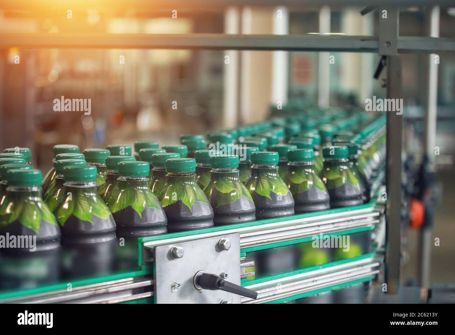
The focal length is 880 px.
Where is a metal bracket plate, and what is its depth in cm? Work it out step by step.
Position in the image: (192, 264)
Opposite edges: (154, 284), (239, 256)
Apparent size = √((239 − 154)² + (284 − 256)²) = 89 px
Actual size ≈ 10.0 cm
Depth = focal length × actual size / apparent size = 880 × 10.0 / 89 = 98.9 cm
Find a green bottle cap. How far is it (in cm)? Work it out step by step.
Position in the image: (24, 177)
Opposite edges: (6, 177), (42, 177)
Apparent size = 42 − 6 = 36 px
Actual size ≈ 3.9 cm
Depth = focal length × actual size / apparent size = 880 × 3.9 / 36 = 95.3 cm
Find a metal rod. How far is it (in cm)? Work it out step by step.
Position in the image: (392, 176)
Opposite edges: (392, 55), (392, 292)
Apparent size = 292 − 55 = 237 px
Actual size ≈ 31.9 cm
Depth = focal length × actual size / apparent size = 880 × 31.9 / 237 = 118.4 cm
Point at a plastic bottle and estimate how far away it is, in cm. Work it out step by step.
Position in the image: (184, 197)
Opposite edges: (175, 158), (191, 229)
Apparent size = √((191 − 175)² + (229 − 158)²) = 73 px
Actual size ≈ 8.6 cm
Depth = focal length × actual size / apparent size = 880 × 8.6 / 73 = 103.7 cm
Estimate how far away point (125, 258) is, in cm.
97.8
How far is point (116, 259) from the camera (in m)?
0.971
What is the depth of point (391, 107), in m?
1.171
